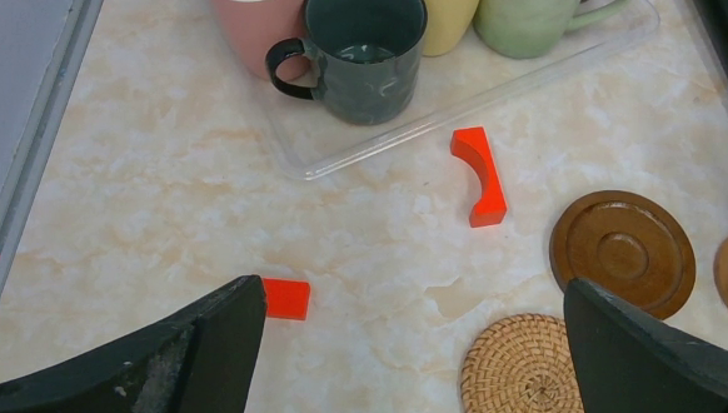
Question: Please tell me the depth of the small red block seen at 285,299 as seen from the camera. I need it in centimetres. Return JSON.
Answer: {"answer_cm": 38.3}

Question: Could you tell me how far apart the small red block seen at 285,299 and the spot at 474,127 really are, in centimetres? Return JSON.
Answer: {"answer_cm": 21.3}

Question: Roughly how far is the spot at 696,65 from the spot at 520,336 in the actual scene, in centimetres? Return JSON.
Answer: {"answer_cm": 31.9}

Question: Between the spot at 247,229 and the spot at 439,28, how far is it, in centimetres? Return JSON.
Answer: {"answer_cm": 22.6}

Question: So how far away from us is the spot at 696,65 in this picture, in centimetres? Return JSON.
Answer: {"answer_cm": 48.1}

